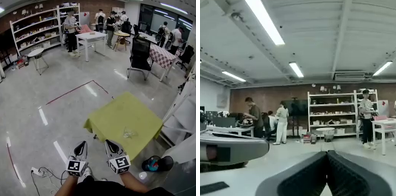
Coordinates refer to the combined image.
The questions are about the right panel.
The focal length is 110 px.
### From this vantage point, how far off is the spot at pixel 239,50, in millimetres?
roughly 3088 millimetres

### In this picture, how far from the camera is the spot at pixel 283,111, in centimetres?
roughly 400.3 centimetres

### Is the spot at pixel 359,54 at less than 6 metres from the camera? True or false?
true

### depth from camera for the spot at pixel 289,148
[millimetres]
roughly 3322 millimetres

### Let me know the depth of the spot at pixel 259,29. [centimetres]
roughly 229.1 centimetres

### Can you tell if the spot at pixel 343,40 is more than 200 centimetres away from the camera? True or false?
true

